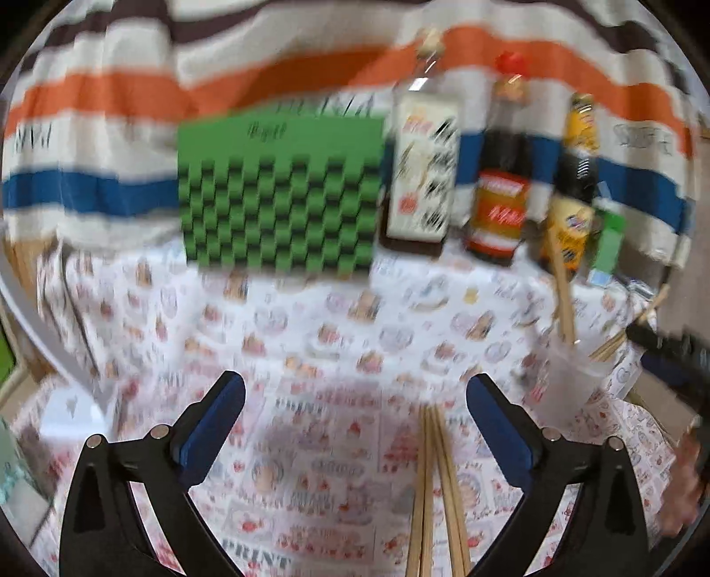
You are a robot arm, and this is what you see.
Pick the farther one: point 559,189 or point 143,324. Tell me briefly.
Point 143,324, it's more distant.
Would you say the patterned tablecloth at 337,337 or point 518,436 is farther from the camera? Tell me briefly.
I'd go with the patterned tablecloth at 337,337.
Roughly how far is point 281,82 from point 559,189 in the actual scene? Measure in mm. Tell me briefly.
Around 349 millimetres, point to point.
quick q: point 257,487 farther from cam than point 281,82?
No.
depth of point 132,317
Measure in mm. Tell me briefly.
Point 132,317 sits about 284 millimetres away.
